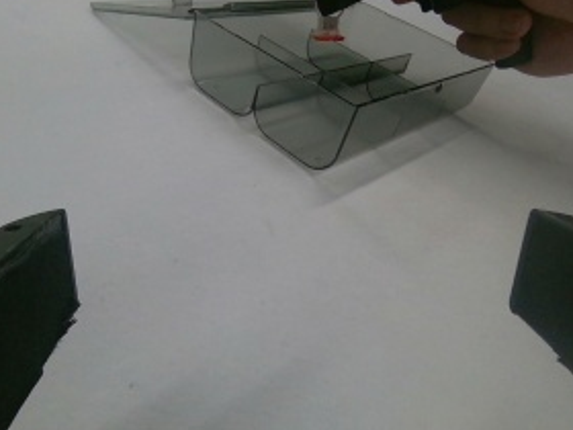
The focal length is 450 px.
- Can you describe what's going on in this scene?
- A see-through, smoky grey plastic container with curved sides and dividers sits on a plain white surface. At the top, a hand holds a black object, and a small item with a red part is near the container. Two dark gripper jaws frame the view at the left and right, with nothing between them but the white surface.
- Please tell me the depth of pixel x=215, y=197 as seen from the camera. Answer in mm.
- 206 mm
- What's the camera's distance to the box @ x=324, y=115, in mm?
- 224 mm
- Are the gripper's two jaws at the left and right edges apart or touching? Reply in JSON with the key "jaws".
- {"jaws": "apart"}
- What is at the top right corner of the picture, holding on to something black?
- A person's hand
